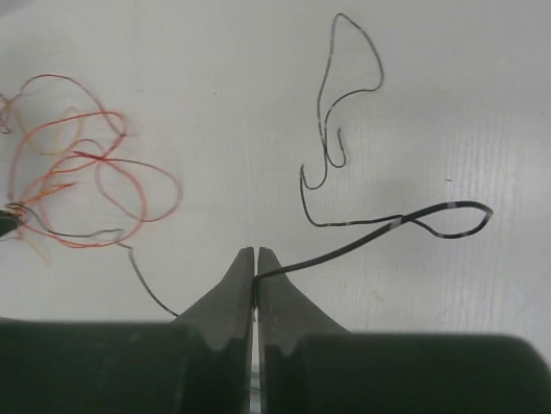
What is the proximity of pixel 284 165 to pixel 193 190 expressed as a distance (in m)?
0.098

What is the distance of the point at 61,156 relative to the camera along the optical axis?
1.472 feet

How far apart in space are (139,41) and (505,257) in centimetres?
38.7

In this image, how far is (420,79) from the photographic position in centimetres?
32.5

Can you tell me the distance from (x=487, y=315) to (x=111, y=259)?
37.4 centimetres

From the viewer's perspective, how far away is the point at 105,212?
438mm

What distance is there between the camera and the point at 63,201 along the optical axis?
0.456m

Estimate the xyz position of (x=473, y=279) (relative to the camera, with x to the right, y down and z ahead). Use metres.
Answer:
(0.161, 0.059, 0.335)

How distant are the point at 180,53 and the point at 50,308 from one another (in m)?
0.344

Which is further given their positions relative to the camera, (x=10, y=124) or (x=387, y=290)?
(x=10, y=124)

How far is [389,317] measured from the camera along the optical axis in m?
0.359

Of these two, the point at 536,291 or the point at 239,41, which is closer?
the point at 536,291

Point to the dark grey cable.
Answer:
(392, 224)

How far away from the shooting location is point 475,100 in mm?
316

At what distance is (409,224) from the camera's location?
34.4 cm

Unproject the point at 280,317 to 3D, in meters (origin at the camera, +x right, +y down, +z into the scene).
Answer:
(0.001, 0.022, 0.081)

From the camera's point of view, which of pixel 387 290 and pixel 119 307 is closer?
pixel 387 290

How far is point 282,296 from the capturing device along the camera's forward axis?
9.4 centimetres
